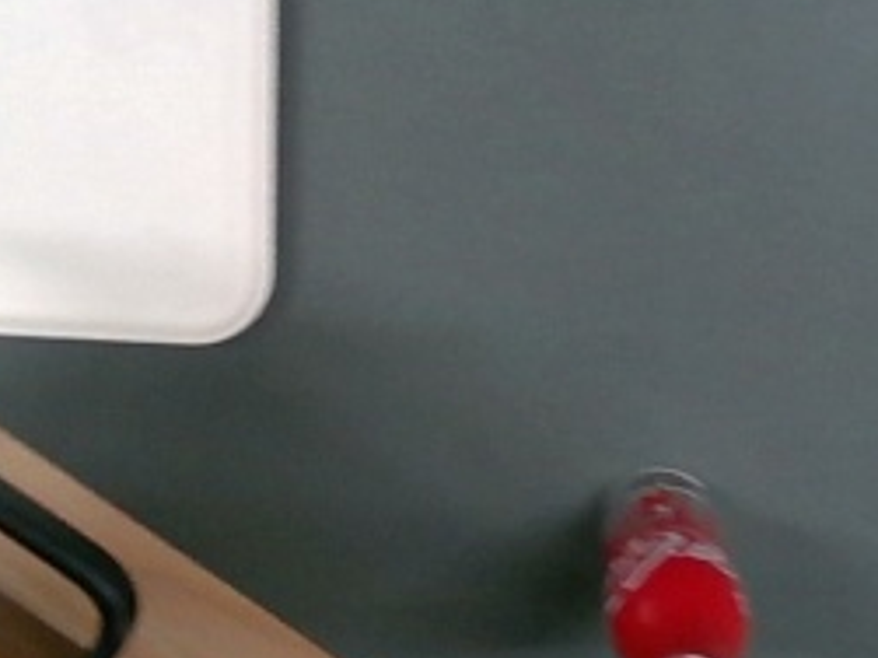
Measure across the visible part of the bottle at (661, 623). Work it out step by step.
Actual size ≈ 5.3 cm
Edges: (610, 641), (746, 596)
Size in the image = √((746 − 610)² + (641 − 596)²) = 143 px
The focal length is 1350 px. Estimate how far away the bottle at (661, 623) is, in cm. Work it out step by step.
Distance = focal length × actual size ÷ size in the image = 1350 × 5.3 ÷ 143 = 50.0 cm
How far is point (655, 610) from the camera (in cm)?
48.6
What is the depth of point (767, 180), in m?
0.588
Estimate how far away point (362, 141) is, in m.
0.587
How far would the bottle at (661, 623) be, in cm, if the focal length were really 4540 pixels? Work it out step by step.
Distance = focal length × actual size ÷ size in the image = 4540 × 5.3 ÷ 143 = 168.3 cm
